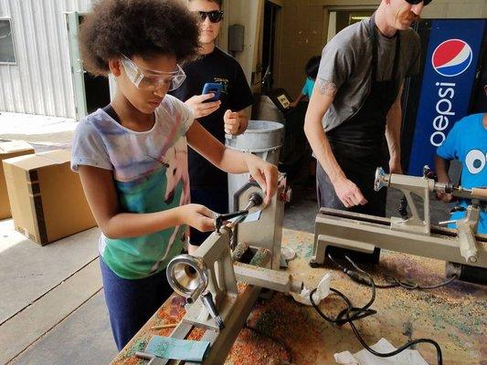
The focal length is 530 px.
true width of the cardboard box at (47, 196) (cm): 45
